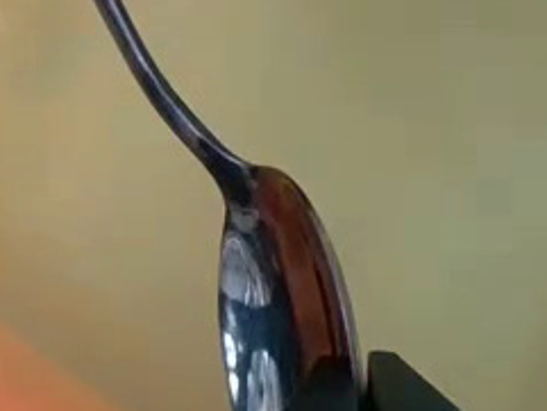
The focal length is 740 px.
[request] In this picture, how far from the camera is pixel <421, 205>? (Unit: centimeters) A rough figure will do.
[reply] 21 centimeters.
